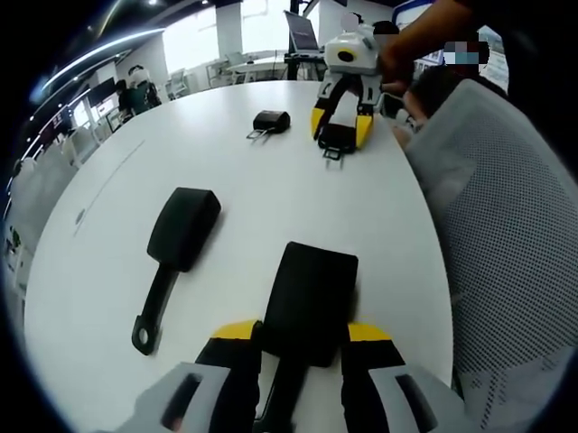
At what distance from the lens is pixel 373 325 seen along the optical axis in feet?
0.390

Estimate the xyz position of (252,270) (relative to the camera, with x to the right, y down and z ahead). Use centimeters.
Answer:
(-3.5, 3.1, 14.3)

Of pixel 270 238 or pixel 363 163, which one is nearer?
pixel 270 238

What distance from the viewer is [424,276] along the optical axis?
138mm

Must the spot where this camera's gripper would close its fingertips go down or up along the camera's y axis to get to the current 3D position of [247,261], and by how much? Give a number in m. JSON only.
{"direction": "up", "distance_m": 0.034}

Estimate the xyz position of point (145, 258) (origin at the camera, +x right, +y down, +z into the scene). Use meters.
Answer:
(-0.151, 0.028, 0.145)

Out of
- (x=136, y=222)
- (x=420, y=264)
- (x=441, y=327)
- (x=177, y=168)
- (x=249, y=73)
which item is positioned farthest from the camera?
(x=249, y=73)

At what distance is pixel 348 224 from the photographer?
0.169m

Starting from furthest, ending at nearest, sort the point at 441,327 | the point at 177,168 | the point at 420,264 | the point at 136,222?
the point at 177,168
the point at 136,222
the point at 420,264
the point at 441,327

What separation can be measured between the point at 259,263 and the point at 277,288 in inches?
1.56

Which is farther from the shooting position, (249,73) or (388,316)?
(249,73)

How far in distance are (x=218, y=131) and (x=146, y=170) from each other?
141 mm

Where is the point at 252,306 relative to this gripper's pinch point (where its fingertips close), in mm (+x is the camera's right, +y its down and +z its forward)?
(-36, -4, 12)

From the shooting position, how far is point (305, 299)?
0.105 metres

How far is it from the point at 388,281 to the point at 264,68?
231.0 centimetres

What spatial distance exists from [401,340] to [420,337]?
0.060 ft

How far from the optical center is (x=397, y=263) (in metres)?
0.146

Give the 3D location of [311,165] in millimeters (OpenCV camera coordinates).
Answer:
(15, -77, 216)

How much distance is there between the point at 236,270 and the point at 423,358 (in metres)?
0.166

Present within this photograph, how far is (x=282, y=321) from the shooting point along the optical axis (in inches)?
3.83

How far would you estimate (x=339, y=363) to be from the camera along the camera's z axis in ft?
0.343

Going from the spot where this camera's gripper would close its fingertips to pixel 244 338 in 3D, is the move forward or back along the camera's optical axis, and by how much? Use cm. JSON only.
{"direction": "back", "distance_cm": 3.4}

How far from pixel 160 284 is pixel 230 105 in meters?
0.435

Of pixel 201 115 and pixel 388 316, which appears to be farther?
pixel 201 115

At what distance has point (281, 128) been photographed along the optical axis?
26.6cm

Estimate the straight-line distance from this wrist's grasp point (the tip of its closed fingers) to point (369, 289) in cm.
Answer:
5.7

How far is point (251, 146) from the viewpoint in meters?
0.243
